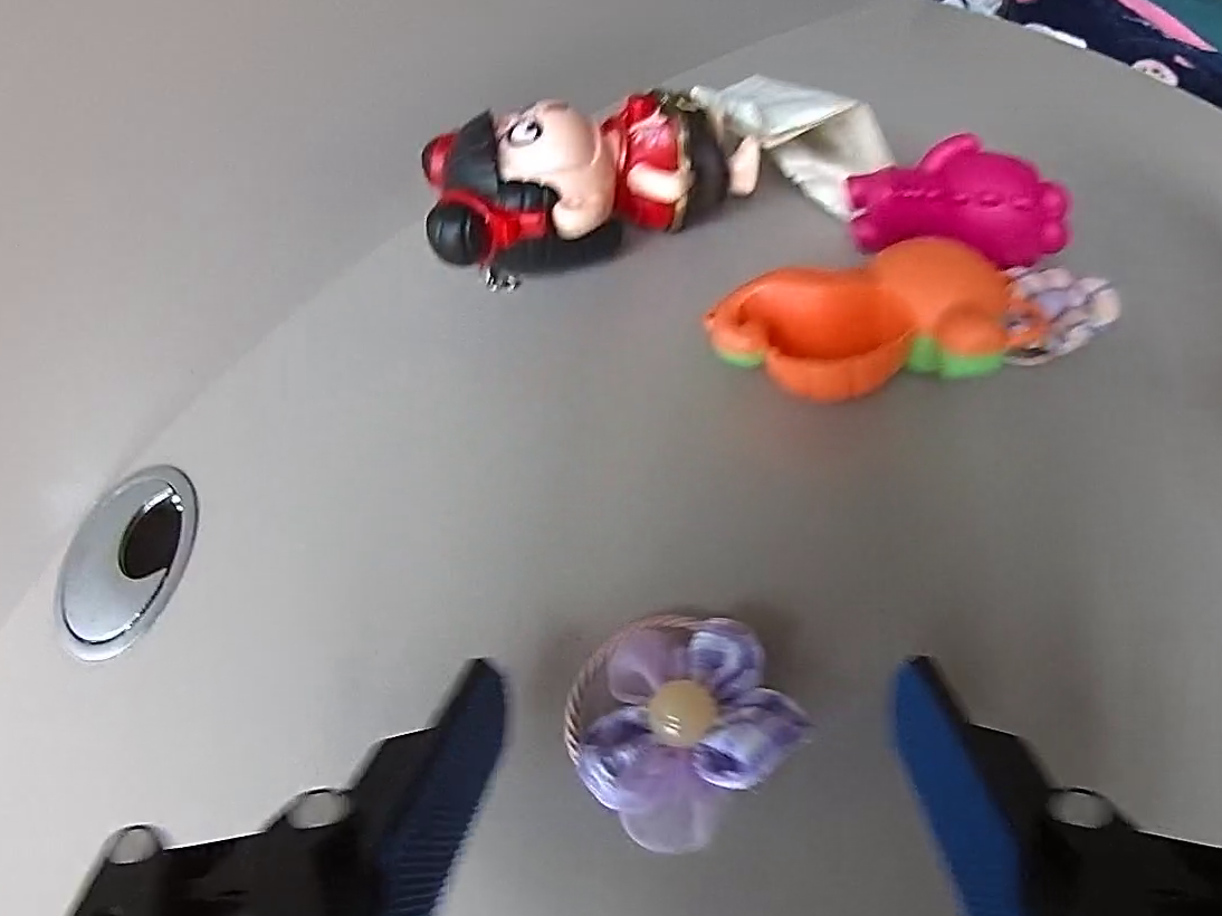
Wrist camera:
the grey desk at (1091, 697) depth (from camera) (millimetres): 118
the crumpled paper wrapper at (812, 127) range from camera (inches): 7.4
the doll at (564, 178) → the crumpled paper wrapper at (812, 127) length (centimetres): 8.2
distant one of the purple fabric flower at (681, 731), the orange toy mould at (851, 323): orange toy mould
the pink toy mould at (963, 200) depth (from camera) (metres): 0.166
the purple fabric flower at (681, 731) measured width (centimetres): 3.9
